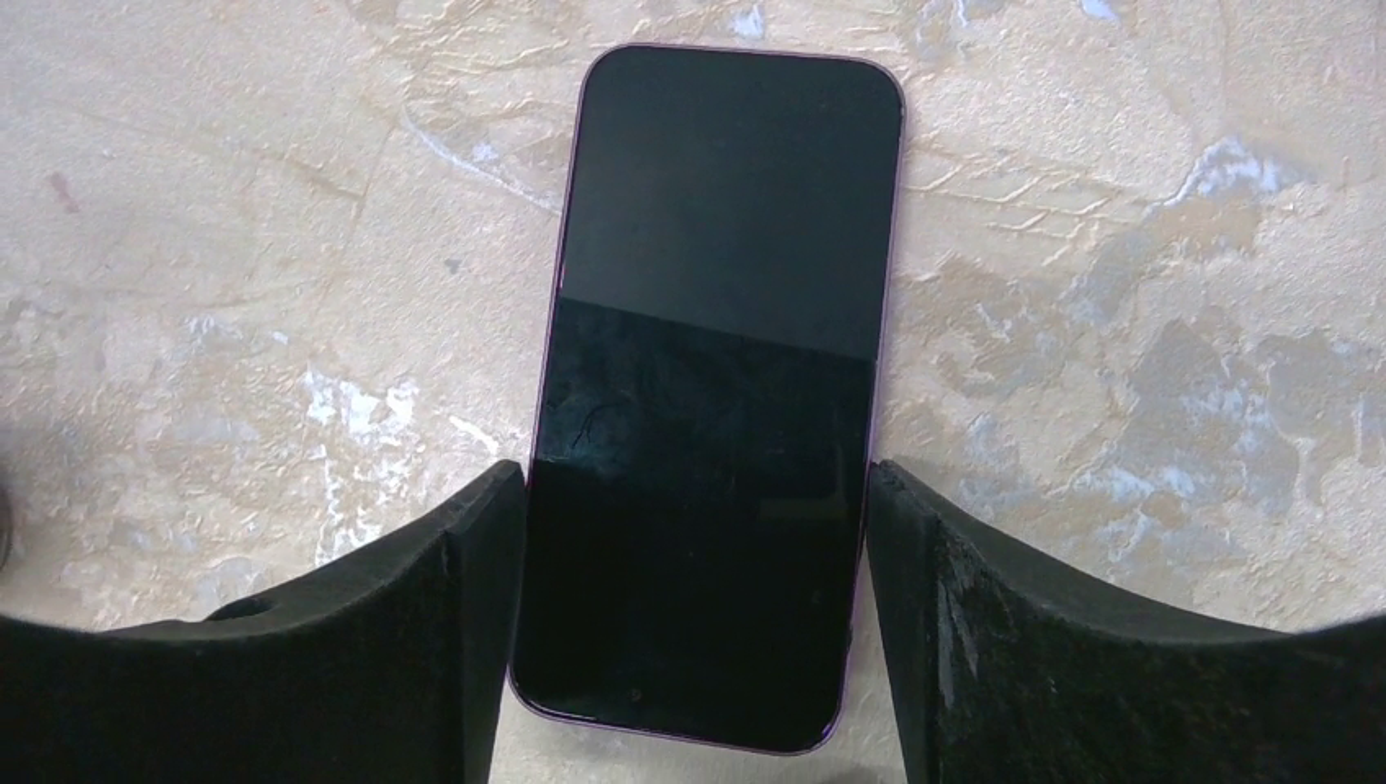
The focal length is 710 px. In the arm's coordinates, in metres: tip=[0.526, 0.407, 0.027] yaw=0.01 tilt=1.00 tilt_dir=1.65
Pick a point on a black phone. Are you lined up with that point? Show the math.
Black phone: pixel (715, 355)
Where the gripper would land if lowered straight down: (700, 475)
Gap right in the picture ≈ 0.003 m
Gap up in the picture ≈ 0.026 m
Picture right, in the arm's axes = (cos(yaw), sin(yaw)) = (cos(0.01), sin(0.01)) = (1.000, 0.010)
Picture up, in the arm's axes = (-sin(yaw), cos(yaw)) = (-0.010, 1.000)
Move = gap right × picture right + gap up × picture up = 0.003 × (1.000, 0.010) + 0.026 × (-0.010, 1.000) = (0.003, 0.026) m
Goal = tip + move = (0.526, 0.407) + (0.003, 0.026) = (0.529, 0.433) m
Length of the move = √(0.003² + 0.026²) = 0.026 m
Lined up (within 0.02 m)? 0.026 ≥ 0.02, so no
